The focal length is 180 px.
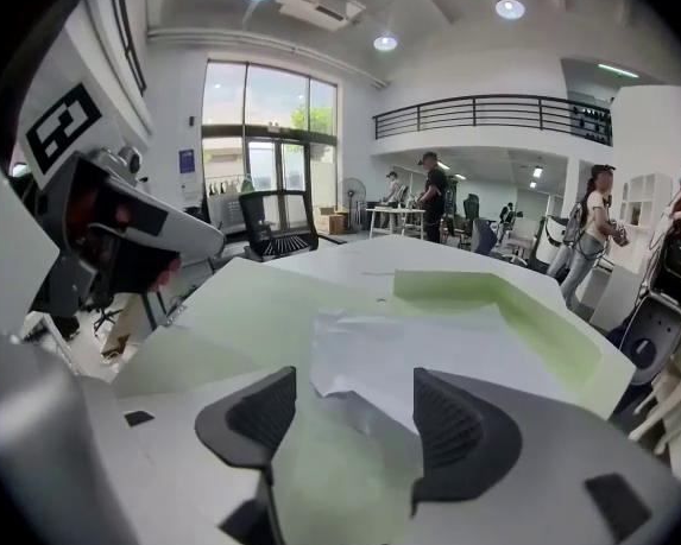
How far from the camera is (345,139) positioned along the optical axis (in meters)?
4.689

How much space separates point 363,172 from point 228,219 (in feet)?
16.874

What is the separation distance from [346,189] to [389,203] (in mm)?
1421

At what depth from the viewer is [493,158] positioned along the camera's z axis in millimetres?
3480

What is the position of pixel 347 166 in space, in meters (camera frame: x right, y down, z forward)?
(0.180, -3.202, 5.025)

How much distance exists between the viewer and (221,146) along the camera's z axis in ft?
10.630

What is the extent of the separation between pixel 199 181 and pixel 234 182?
767 mm

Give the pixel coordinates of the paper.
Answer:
(376, 347)

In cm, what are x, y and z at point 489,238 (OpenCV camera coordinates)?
(134.5, -32.9, 132.7)

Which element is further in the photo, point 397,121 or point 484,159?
point 397,121

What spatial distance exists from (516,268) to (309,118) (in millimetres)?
5904

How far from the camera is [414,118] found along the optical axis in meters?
4.069

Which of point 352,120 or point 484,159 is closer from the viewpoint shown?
point 484,159

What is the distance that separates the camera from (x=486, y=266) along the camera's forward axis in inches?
18.95

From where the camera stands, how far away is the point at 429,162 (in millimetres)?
2149

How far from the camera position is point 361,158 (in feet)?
17.056

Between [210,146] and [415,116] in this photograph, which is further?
[415,116]

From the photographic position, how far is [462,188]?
5.722m
